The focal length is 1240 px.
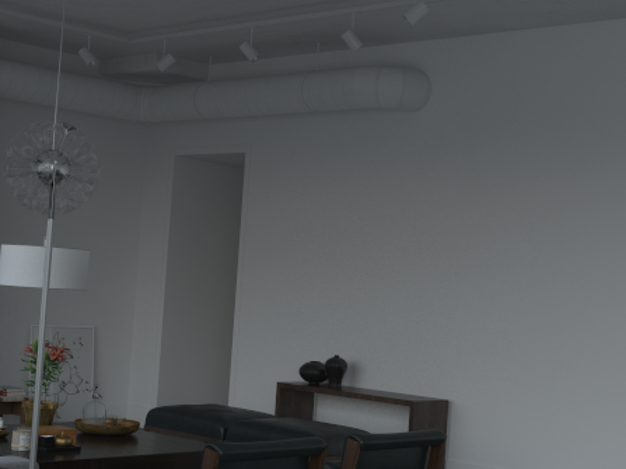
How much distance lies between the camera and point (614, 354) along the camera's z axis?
784cm

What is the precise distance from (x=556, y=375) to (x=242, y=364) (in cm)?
308

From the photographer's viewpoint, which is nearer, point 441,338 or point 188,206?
point 441,338

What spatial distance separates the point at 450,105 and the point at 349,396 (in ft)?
7.28

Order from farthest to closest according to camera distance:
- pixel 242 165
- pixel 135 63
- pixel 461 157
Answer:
pixel 242 165, pixel 135 63, pixel 461 157

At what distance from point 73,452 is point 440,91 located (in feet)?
12.9

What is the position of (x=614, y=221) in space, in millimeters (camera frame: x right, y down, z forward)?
(1942, -81, 7913)

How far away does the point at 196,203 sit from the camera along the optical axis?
37.3ft

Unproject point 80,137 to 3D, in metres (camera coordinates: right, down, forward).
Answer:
(-1.34, -0.56, 7.25)

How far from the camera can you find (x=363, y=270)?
9433 millimetres

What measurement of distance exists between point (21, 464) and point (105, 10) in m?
4.43

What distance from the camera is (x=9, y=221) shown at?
10.5m

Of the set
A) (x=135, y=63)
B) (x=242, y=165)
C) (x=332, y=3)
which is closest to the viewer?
(x=332, y=3)

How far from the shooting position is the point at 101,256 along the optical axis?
11116 millimetres

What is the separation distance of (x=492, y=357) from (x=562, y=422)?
708 millimetres

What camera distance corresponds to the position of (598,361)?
792 centimetres

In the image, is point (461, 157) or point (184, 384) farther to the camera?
point (184, 384)

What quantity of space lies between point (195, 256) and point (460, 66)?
353 centimetres

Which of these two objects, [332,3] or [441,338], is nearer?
[332,3]

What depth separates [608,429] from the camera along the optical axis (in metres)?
7.83

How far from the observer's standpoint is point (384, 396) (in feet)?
28.3

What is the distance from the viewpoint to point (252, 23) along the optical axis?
28.6ft

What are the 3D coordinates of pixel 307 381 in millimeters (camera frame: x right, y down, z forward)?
(-39, 1111, 9404)
